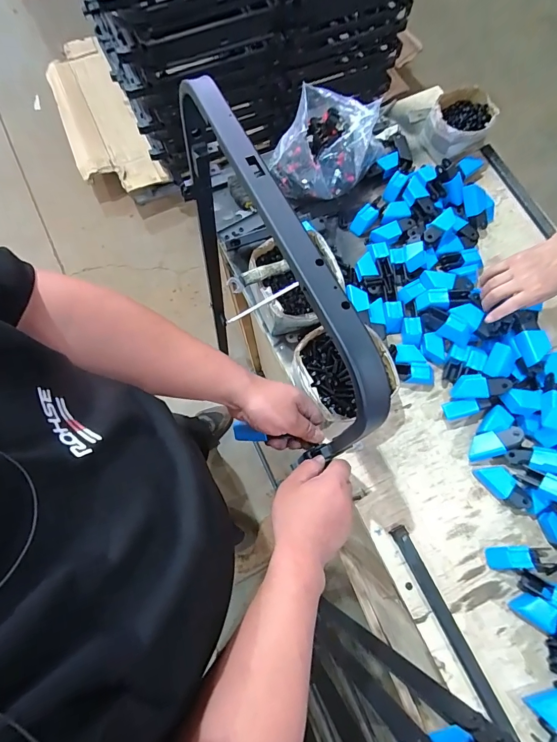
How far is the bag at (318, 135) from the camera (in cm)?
72.0
